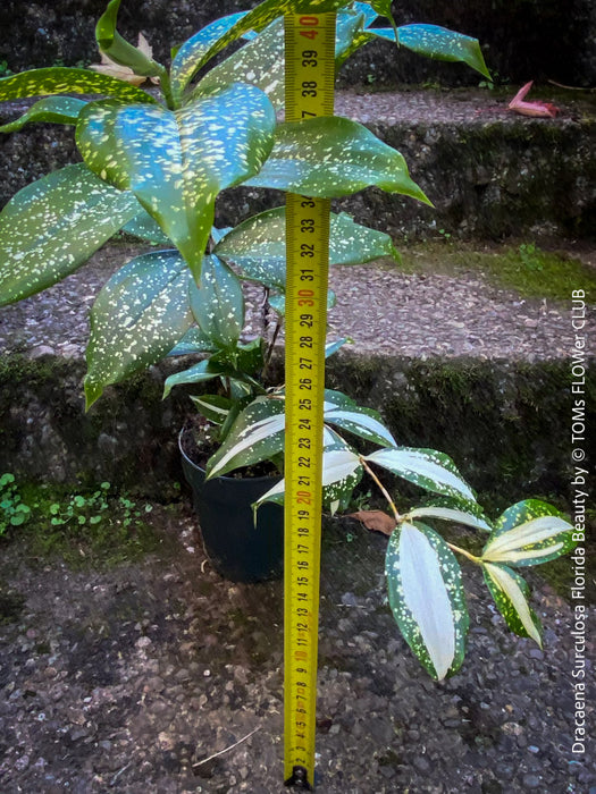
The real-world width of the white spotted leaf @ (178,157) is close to 6 centimeters.
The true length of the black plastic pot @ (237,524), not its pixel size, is 12 centimeters.
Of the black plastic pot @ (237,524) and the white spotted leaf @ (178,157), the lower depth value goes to the white spotted leaf.
